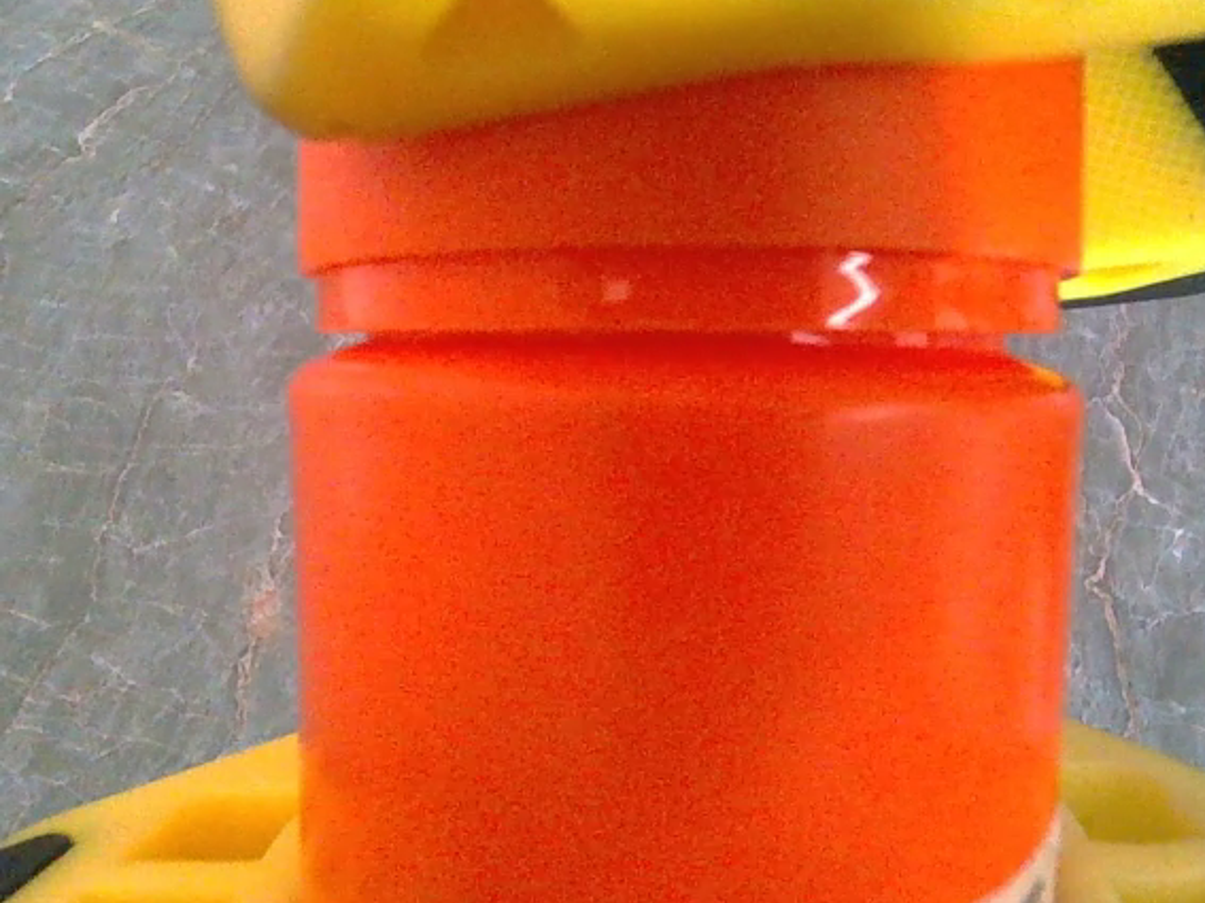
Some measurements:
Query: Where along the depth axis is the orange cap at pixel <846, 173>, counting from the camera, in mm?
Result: 48 mm
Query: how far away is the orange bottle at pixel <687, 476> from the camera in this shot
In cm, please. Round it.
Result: 5 cm
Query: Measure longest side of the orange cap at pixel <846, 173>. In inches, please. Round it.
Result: 2 in
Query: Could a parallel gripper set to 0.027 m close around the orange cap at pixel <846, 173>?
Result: Yes
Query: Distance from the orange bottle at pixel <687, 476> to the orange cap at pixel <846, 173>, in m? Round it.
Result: 0.02 m
